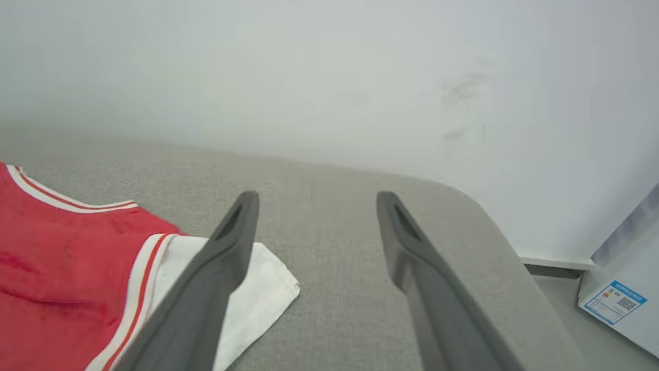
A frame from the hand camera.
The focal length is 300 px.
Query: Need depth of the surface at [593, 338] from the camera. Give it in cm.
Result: That's 72.4 centimetres.
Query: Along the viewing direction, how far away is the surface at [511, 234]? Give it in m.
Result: Roughly 0.755 metres.
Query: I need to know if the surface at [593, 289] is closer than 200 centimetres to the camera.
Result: Yes
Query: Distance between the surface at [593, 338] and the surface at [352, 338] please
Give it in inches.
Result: 32.8 inches
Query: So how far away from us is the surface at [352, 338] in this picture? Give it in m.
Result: Somewhere near 0.241 metres.
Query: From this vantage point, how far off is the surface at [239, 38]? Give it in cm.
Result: 49.3 centimetres, roughly.
